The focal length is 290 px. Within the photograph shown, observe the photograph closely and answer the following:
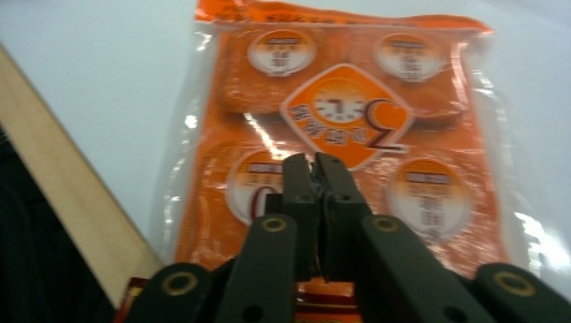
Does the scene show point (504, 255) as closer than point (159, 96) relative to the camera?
Yes

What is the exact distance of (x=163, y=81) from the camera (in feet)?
0.621

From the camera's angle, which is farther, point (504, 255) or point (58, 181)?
point (58, 181)

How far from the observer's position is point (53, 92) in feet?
0.614

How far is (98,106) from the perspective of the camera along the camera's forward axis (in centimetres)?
18.2

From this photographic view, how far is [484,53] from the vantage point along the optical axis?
19.0cm

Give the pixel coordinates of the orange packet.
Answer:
(344,115)

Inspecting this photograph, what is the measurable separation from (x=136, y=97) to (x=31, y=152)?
6.7cm

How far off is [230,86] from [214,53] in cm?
3.6

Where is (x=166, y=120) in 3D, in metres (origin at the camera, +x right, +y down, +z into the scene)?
(-0.072, -0.025, 0.177)

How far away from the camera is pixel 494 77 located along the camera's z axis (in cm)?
18.2

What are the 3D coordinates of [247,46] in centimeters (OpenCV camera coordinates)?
(-2.4, -7.4, 18.8)

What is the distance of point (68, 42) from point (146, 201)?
140 mm

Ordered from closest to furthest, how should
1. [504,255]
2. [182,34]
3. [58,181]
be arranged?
[504,255], [58,181], [182,34]

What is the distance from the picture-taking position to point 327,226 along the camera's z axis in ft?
0.252

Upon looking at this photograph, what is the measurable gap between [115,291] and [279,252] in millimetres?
119

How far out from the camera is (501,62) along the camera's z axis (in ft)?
0.612

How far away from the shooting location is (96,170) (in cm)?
16.4
